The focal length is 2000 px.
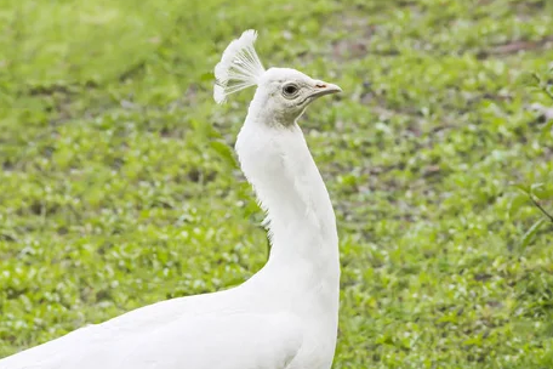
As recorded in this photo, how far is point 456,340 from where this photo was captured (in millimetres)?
11802

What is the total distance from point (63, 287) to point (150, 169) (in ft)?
11.7

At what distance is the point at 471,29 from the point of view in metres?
20.8

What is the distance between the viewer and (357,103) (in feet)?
61.5

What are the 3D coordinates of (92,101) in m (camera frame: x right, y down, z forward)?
(-1.83, -0.83, 19.93)

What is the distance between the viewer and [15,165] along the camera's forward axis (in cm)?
1775

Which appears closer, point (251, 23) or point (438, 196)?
point (438, 196)

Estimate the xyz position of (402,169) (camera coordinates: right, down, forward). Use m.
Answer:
(1.05, -0.13, 16.68)

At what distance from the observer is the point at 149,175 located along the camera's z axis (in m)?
16.9

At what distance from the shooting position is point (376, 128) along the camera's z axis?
1775cm

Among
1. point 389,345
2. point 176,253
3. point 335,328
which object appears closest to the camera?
point 335,328

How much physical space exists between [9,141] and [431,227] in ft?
17.8

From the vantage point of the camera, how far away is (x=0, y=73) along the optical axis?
21.0 meters

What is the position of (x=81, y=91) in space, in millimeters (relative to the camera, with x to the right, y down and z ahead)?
(-1982, -944, 20349)

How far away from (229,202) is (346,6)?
7.31m

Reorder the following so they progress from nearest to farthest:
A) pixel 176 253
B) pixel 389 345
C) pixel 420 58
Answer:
1. pixel 389 345
2. pixel 176 253
3. pixel 420 58

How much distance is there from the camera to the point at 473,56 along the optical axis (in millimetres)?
19848

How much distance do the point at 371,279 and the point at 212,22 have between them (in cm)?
903

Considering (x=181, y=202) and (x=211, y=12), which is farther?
(x=211, y=12)

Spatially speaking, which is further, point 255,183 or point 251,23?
point 251,23

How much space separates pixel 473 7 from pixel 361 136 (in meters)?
4.78

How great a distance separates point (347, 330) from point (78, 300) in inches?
83.5

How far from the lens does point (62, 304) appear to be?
13.3 m
